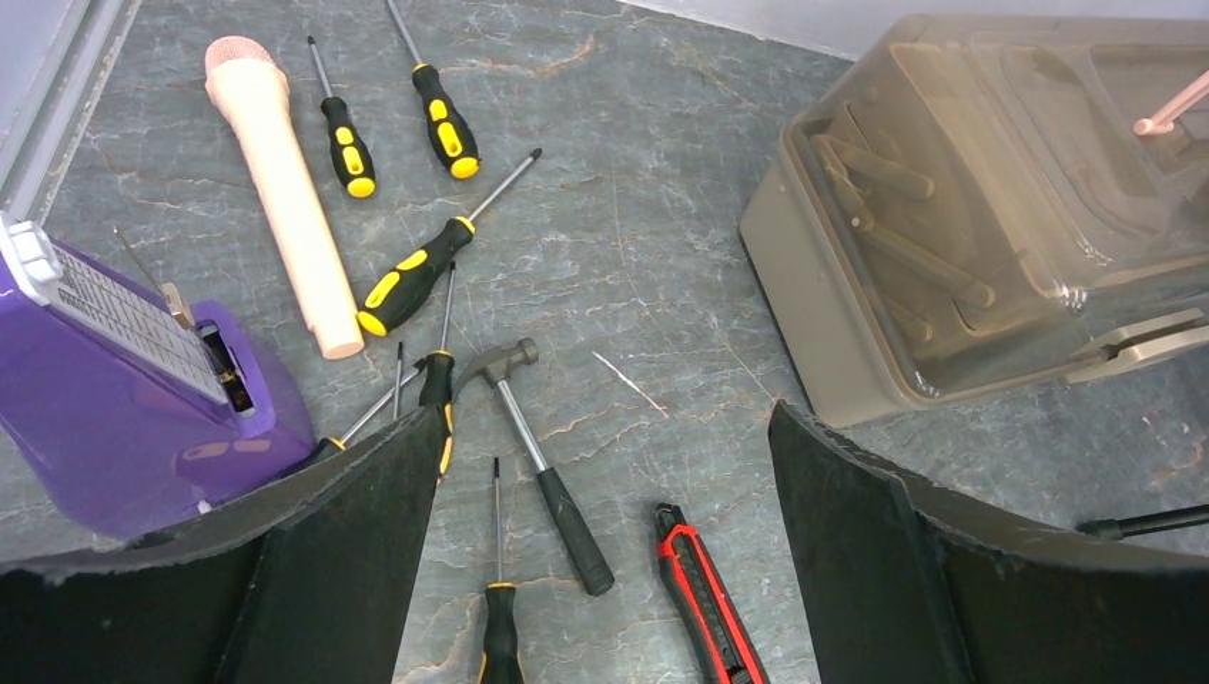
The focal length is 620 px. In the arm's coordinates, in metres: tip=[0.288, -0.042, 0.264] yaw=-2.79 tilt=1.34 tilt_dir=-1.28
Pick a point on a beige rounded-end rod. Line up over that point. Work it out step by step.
Beige rounded-end rod: pixel (245, 79)
Where the gripper would land: (505, 554)
Error right in the image ≈ -0.194 m
Error up in the image ≈ 0.282 m
Image right, in the arm's axes = (cos(yaw), sin(yaw)) = (cos(-2.79), sin(-2.79)) = (-0.939, -0.344)
Image up, in the arm's axes = (-sin(yaw), cos(yaw)) = (0.344, -0.939)
Move = error right * image right + error up * image up = -0.194 * (-0.939, -0.344) + 0.282 * (0.344, -0.939) = (0.279, -0.198) m
Goal = tip + move = (0.288, -0.042) + (0.279, -0.198) = (0.567, -0.240) m
Distance to move = sqrt(0.279^2 + (-0.198)^2) = 0.342 m
Lined up before the move (within 0.02 m)? 0.342 >= 0.02, so no
